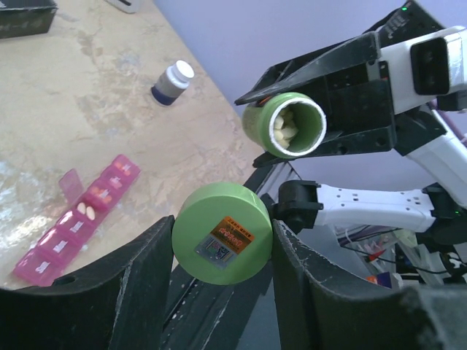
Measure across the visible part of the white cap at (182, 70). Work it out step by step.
True span: about 3.8 cm
Edge pixels: (175, 63), (190, 78)
Apparent span = sqrt((190 - 175)^2 + (78 - 63)^2) = 21 px
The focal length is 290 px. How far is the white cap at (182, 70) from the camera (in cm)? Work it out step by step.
Depth = focal length * true span / apparent span = 290 * 3.8 / 21 = 52.5 cm
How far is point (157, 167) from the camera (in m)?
0.487
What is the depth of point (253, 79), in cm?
75.2
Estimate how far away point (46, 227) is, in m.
0.329
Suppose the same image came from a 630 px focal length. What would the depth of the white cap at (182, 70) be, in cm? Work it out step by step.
Depth = focal length * true span / apparent span = 630 * 3.8 / 21 = 114.0 cm
